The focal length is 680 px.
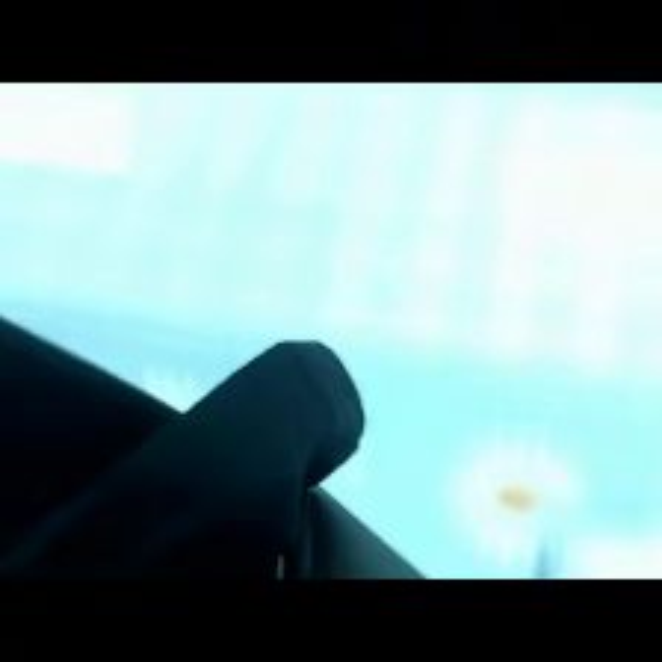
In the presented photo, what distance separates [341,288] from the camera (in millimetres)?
659

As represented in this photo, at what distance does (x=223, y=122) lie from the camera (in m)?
0.743

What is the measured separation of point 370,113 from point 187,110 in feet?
0.664

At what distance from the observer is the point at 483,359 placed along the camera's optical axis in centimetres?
62.1

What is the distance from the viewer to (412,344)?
2.073 ft

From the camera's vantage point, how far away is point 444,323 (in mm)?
636

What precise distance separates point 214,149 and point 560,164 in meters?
0.358

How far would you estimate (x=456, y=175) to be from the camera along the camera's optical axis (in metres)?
0.690

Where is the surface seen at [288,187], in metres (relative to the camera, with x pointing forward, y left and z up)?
(0.704, -0.001, 0.188)

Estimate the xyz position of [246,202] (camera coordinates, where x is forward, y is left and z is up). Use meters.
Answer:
(0.702, 0.042, 0.172)

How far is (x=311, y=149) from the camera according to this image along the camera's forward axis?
718mm

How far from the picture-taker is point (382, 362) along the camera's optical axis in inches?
24.73

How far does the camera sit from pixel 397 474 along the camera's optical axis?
59.2 cm

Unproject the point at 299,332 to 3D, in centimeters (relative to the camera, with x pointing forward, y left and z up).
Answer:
(64.7, -1.2, 3.4)

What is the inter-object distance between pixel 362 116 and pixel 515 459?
39.4 centimetres

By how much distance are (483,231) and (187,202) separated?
11.91 inches

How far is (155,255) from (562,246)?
40.2cm

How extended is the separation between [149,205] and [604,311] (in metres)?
0.463
